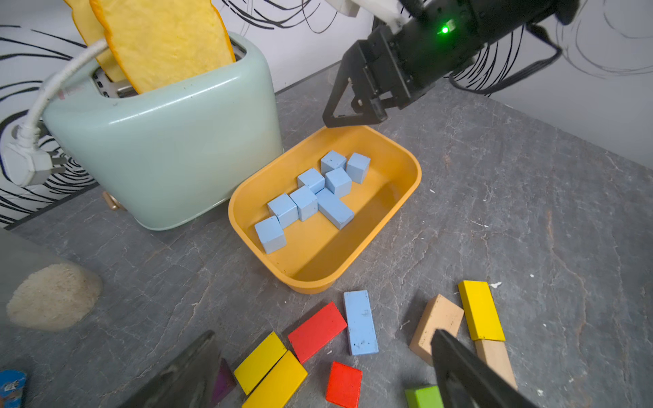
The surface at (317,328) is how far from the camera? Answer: 24.6 cm
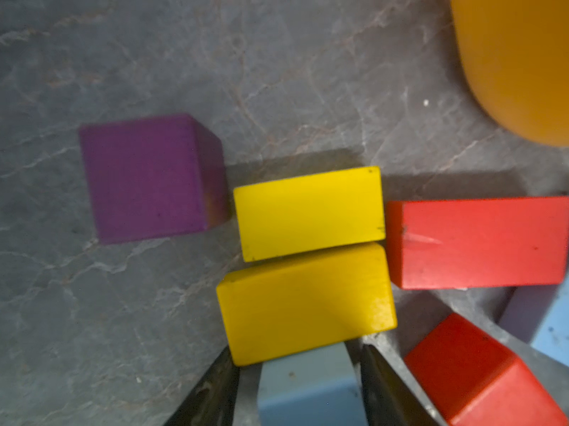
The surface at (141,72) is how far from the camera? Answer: 9.0 cm
